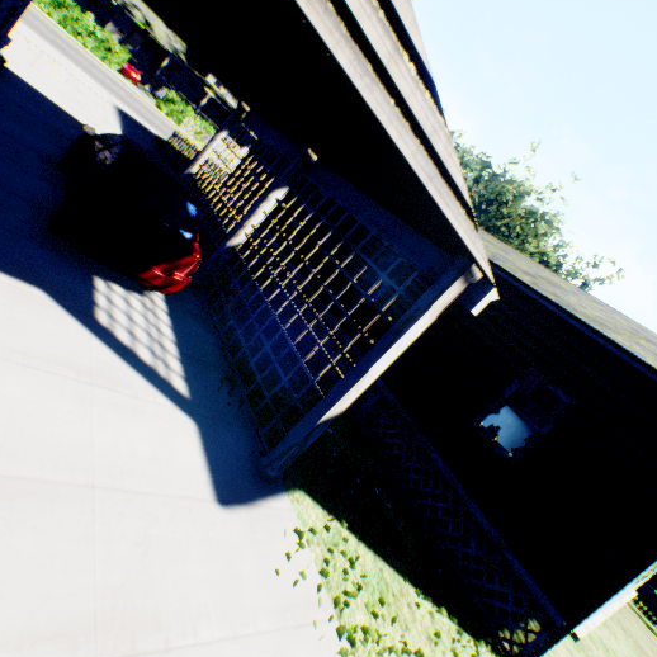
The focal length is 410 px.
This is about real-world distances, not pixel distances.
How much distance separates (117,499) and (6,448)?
3.03 feet

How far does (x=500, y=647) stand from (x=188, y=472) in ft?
18.6

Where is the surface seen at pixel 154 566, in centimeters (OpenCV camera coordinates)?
(-138, 188, 340)

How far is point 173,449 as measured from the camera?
4.54 meters

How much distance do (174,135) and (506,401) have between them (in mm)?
20094

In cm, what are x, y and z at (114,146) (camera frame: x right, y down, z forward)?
(-361, -311, 683)

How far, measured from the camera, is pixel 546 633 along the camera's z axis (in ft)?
20.0

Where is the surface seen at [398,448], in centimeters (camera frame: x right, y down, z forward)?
(180, 298, 1038)

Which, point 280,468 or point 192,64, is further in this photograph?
point 192,64

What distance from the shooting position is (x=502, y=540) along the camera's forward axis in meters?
6.81

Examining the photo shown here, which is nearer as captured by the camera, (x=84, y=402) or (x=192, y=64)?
(x=84, y=402)

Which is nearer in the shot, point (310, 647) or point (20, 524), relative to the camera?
point (20, 524)

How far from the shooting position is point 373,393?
9.57m

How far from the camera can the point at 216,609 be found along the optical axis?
351 centimetres

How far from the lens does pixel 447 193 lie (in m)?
3.56

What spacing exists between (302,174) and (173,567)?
673cm

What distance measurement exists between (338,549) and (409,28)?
5549 millimetres

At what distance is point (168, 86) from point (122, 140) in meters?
48.7

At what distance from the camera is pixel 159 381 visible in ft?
17.3

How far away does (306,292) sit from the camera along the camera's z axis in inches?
500

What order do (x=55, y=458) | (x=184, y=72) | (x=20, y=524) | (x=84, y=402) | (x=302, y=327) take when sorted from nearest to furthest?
(x=20, y=524)
(x=55, y=458)
(x=84, y=402)
(x=302, y=327)
(x=184, y=72)

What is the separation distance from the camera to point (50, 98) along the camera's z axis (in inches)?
463

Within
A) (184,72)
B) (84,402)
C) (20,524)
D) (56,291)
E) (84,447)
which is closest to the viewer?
(20,524)
